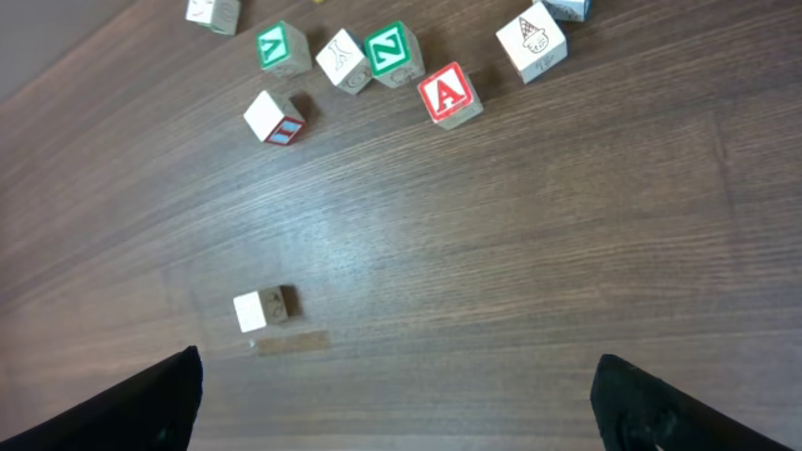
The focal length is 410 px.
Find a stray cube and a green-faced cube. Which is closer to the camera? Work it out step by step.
Stray cube: pixel (391, 44), depth ~ 27.6 cm
Green-faced cube: pixel (282, 45), depth ~ 31.3 cm
Depths: 27.6 < 31.3
Closer: stray cube
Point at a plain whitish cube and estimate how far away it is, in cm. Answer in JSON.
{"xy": [530, 36], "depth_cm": 24.0}
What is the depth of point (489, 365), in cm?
28.9
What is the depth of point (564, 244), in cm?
26.5
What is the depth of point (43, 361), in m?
0.531
